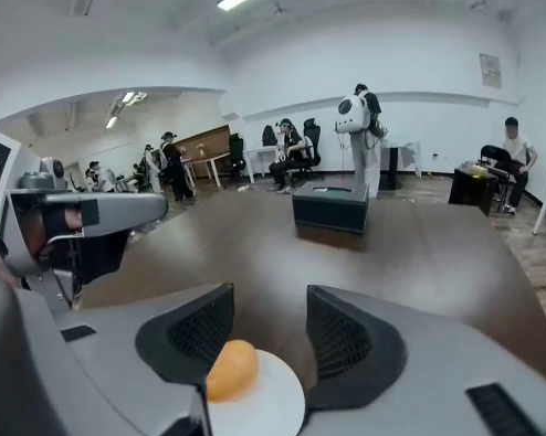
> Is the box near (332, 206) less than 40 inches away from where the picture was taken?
yep
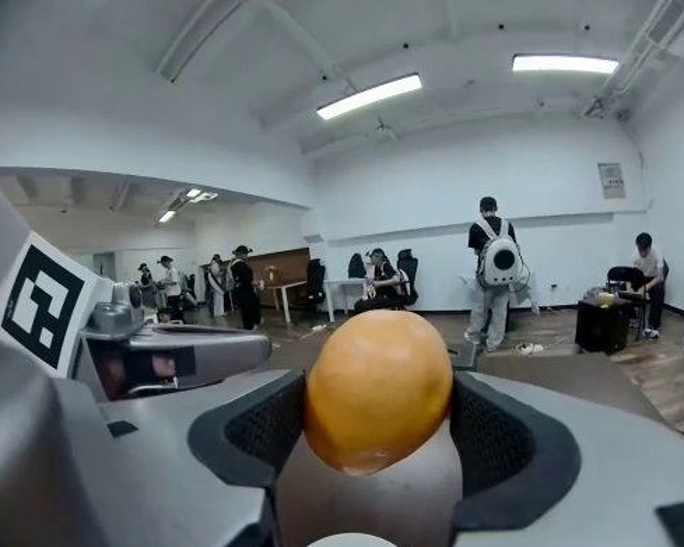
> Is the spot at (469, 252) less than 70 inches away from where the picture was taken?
nope
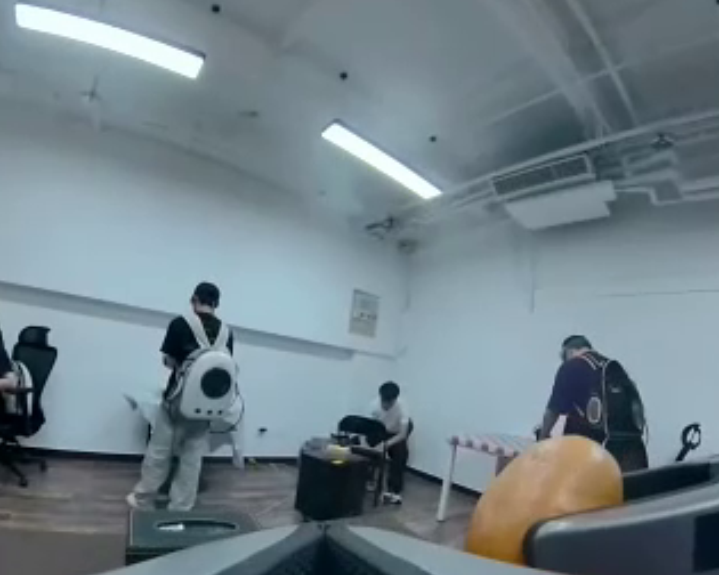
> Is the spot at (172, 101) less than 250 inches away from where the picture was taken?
yep
